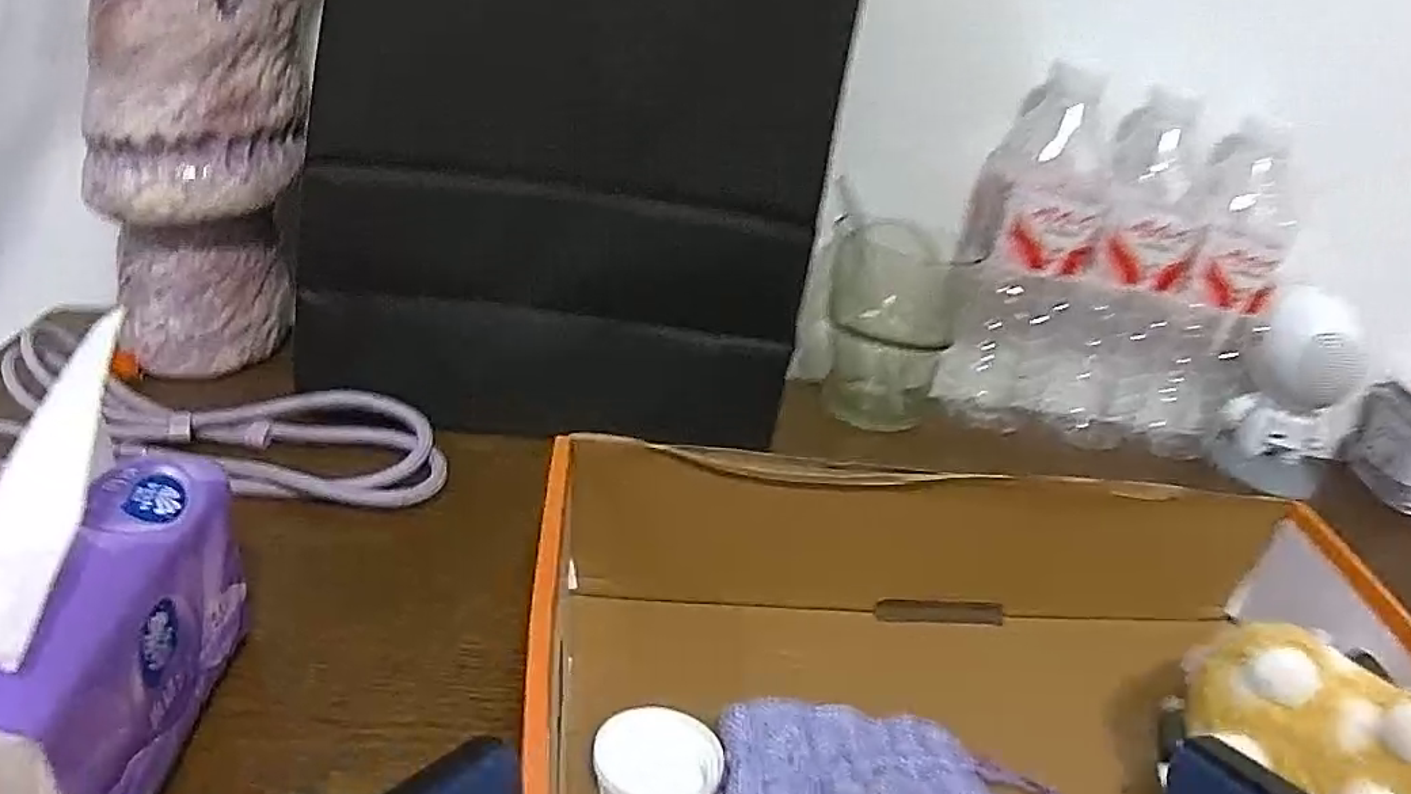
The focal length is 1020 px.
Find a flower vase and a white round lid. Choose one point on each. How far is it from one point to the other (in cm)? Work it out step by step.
Flower vase: pixel (187, 159), depth ~ 39.4 cm
White round lid: pixel (658, 766), depth ~ 29.9 cm
Gap across the image ~ 35.6 cm
Depth gap = 39.4 - 29.9 = 9.5 cm
Total distance = sqrt(gap across the image**2 + depth gap**2) = sqrt(35.6**2 + 9.5**2) = 36.8 cm
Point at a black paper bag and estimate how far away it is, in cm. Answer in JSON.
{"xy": [581, 132], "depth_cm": 42.7}
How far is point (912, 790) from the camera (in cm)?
30.9
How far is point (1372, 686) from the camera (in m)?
0.305
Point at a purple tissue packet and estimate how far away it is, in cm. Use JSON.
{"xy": [52, 648], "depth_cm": 20.1}
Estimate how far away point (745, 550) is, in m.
0.388
